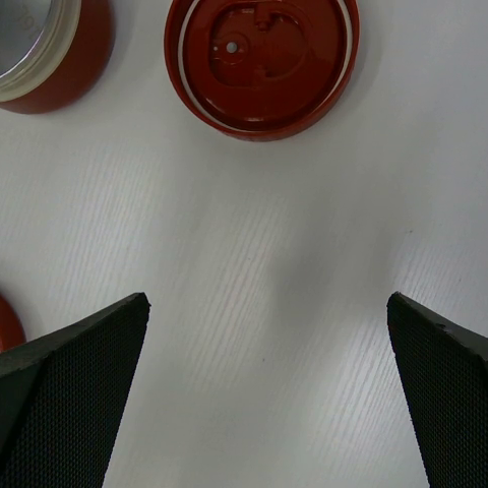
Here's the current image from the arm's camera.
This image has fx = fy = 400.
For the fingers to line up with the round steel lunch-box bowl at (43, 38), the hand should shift 12.5 centimeters to the left.
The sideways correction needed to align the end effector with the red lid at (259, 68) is 0.5 centimeters to the left.
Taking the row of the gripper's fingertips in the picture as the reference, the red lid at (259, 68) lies above it.
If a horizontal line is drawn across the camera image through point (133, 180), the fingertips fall below it.
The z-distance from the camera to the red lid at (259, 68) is 24.3 centimeters.
